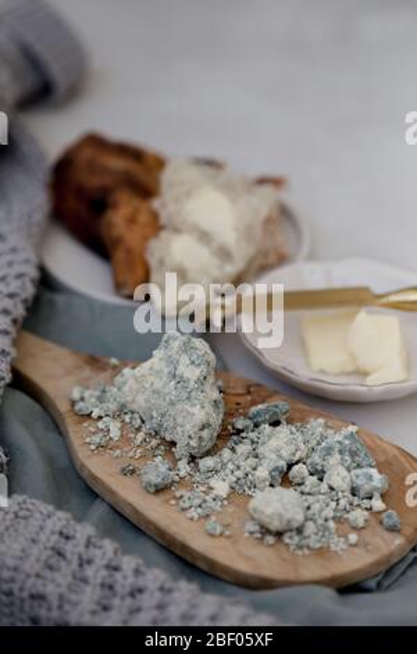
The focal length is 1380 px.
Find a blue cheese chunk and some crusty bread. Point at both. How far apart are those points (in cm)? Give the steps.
Blue cheese chunk: at (177, 394), depth: about 70.9 cm
Crusty bread: at (127, 206), depth: about 88.2 cm
Gap in the image plane: about 11.7 cm
Depth gap = 88.2 - 70.9 = 17.3 cm
Straight-line distance = sqrt(gap in the image plane^2 + depth gap^2) = sqrt(11.7^2 + 17.3^2) = 20.9 cm
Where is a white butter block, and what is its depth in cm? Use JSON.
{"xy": [378, 348], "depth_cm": 76.5}
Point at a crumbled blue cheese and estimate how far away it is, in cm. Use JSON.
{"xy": [242, 459], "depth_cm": 70.1}
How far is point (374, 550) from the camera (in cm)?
66.2
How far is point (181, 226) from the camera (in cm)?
86.3
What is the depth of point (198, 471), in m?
0.701
